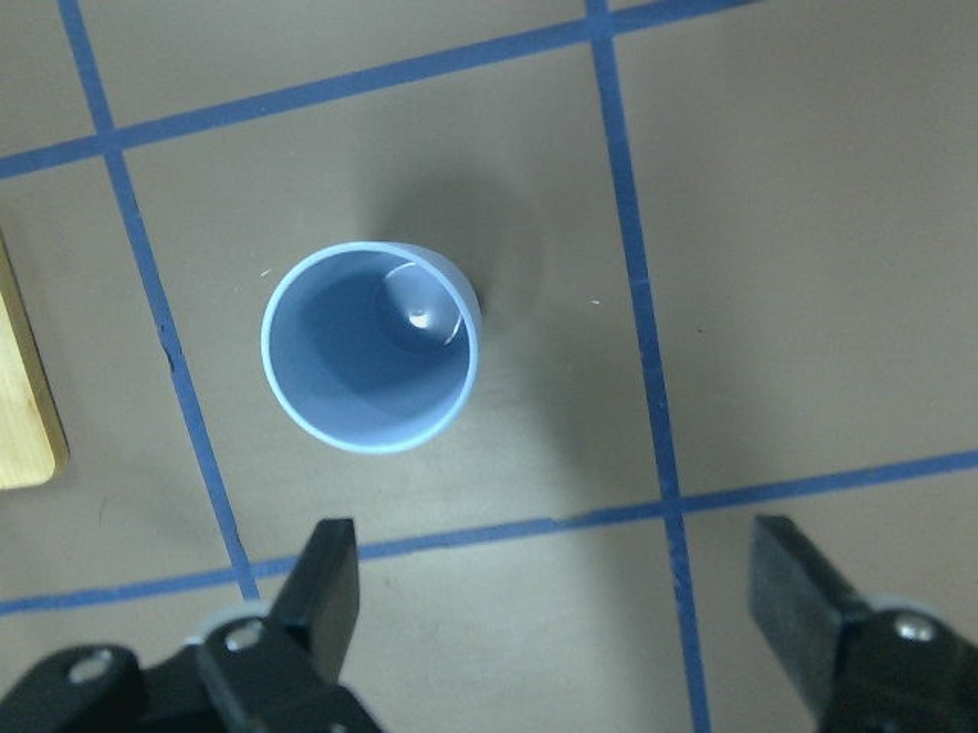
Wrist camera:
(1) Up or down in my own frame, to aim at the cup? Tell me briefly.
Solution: Nudge it up.
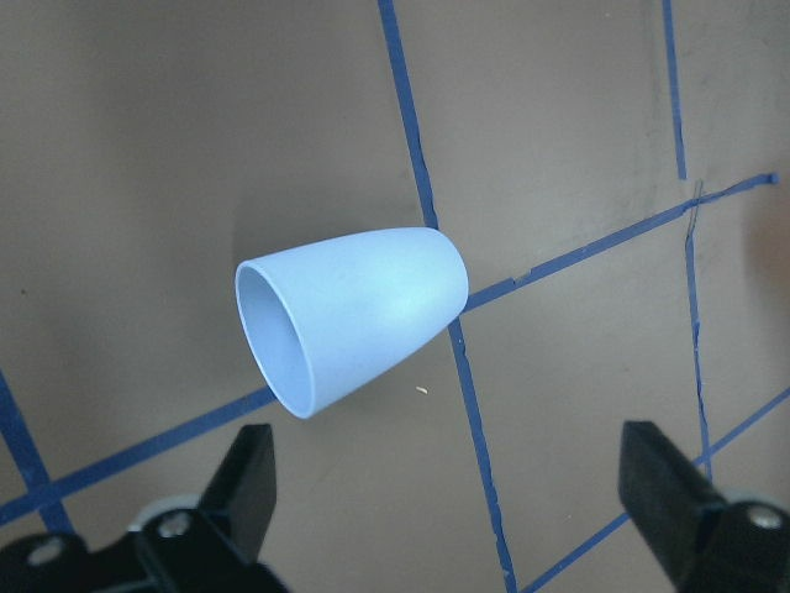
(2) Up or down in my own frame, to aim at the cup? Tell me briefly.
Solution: Nudge it up.
